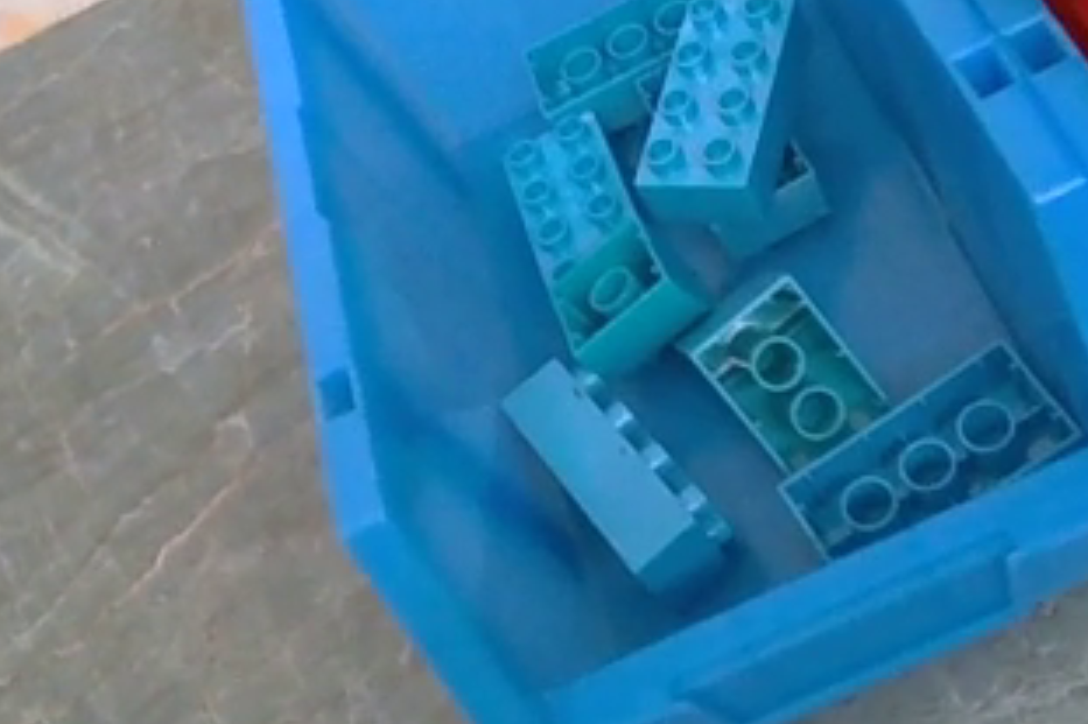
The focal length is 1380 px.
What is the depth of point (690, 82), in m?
0.37
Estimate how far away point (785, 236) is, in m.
0.38
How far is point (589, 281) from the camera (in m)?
0.37
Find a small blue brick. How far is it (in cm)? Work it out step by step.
Location: (617, 470)
Edge pixels: (536, 372), (704, 578)
Size in pixels = sqrt((704 - 536)^2 + (578 - 372)^2) = 266 px
True size: about 6.7 cm
Depth = focal length * true size / size in pixels = 1380 * 6.7 / 266 = 34.8 cm
